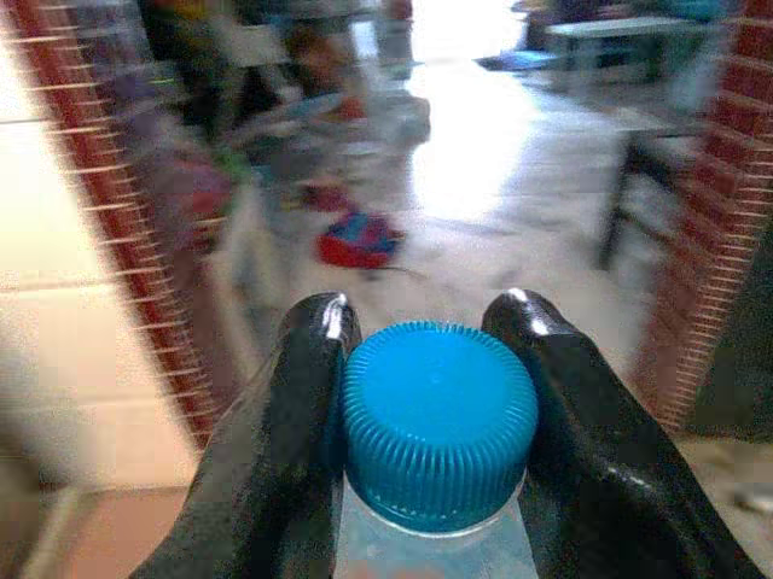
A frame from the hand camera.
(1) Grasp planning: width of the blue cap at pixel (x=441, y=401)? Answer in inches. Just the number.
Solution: 1.0
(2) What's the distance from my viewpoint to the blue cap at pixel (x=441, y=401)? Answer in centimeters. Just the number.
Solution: 6.7
